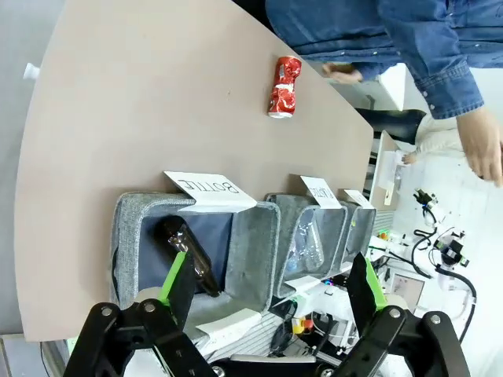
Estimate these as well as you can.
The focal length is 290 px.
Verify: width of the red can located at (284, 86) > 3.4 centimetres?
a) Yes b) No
a)
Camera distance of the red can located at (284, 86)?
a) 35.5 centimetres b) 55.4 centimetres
b)
